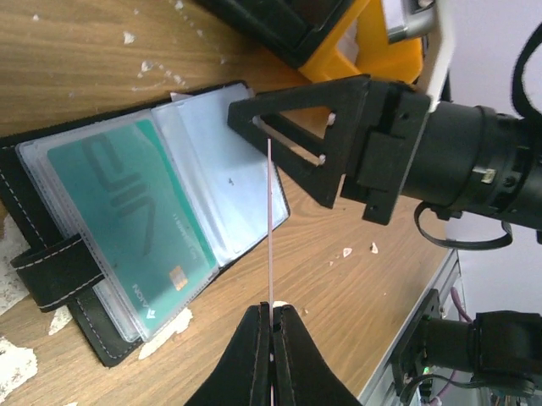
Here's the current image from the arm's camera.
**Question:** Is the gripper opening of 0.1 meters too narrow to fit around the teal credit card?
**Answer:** No

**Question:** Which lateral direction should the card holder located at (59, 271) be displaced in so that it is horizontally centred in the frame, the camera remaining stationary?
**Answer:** Right

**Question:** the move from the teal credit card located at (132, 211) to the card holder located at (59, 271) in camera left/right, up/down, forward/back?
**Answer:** Left: 0.018 meters / down: 0.023 meters / back: 0.023 meters

